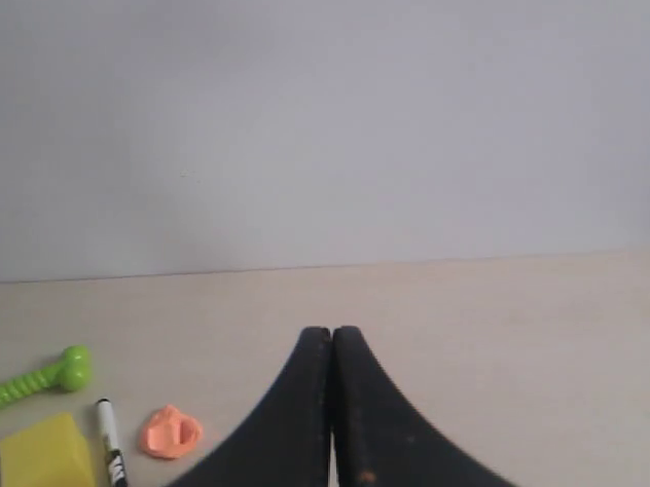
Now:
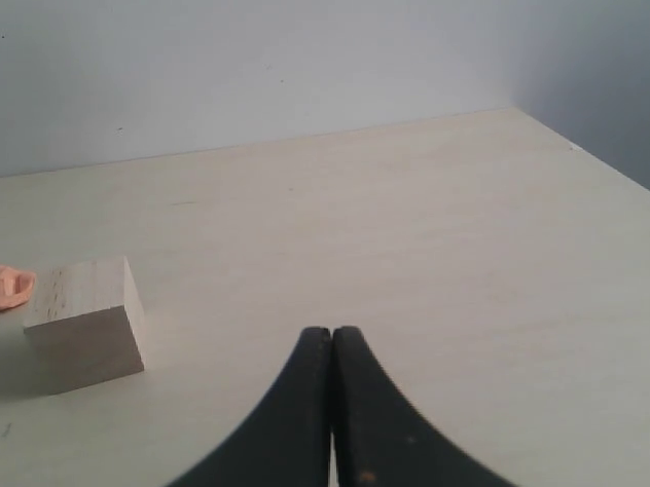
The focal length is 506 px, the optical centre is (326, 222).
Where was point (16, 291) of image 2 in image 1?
[184, 440]
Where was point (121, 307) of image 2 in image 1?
out of view
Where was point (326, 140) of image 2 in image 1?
[453, 269]
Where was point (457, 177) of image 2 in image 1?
[588, 354]
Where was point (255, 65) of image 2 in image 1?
[393, 203]
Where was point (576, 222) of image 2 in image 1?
out of view
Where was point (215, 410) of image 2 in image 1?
out of view
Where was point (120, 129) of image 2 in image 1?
[266, 246]
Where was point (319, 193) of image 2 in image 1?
[444, 352]
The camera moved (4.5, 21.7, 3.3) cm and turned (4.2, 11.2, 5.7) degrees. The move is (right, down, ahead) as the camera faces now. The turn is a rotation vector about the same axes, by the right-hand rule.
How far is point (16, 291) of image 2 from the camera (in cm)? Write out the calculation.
Same point in image 1: (184, 440)
Lens distortion: small
Corrected for the turn = (184, 440) rotated by (-4.2, -11.2, -5.7) degrees = (90, 525)
Shift in y = 525 - 291 = 234 px
Pixels from centre = 525 - 222 = 303 px
Depth = (focal length * move down - pixels from centre * move ahead) / shift = (506 * 21.7 - 303 * 3.3) / 234 = (10980.2 - 999.9) / 234 = 9980.3 / 234 = 42.7 cm
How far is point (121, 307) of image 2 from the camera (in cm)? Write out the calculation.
Same point in image 1: out of view, so can't triangulate
Depth by eye ≈ 32.1 cm
